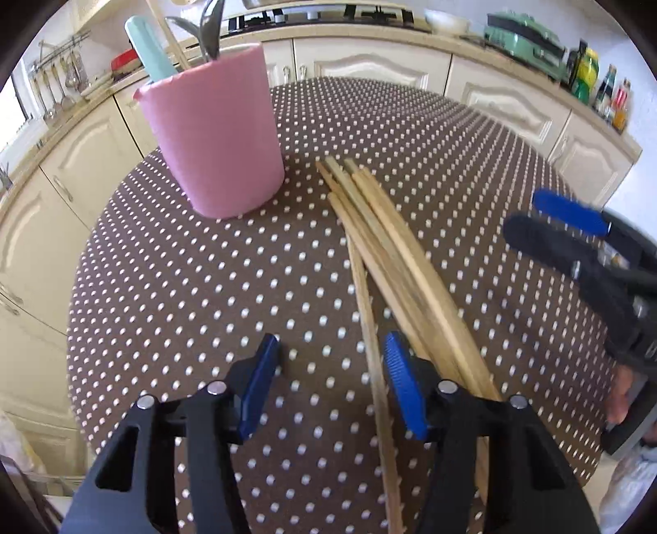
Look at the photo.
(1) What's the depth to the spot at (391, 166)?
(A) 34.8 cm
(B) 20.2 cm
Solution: (B) 20.2 cm
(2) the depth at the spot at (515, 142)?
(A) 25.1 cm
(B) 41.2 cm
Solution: (A) 25.1 cm
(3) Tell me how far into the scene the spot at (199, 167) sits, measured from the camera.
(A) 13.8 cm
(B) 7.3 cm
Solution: (A) 13.8 cm
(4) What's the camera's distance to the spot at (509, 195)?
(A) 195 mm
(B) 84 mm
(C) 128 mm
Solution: (A) 195 mm
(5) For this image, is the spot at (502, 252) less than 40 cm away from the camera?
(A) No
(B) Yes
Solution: (B) Yes
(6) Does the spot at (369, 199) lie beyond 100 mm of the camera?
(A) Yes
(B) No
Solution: (A) Yes
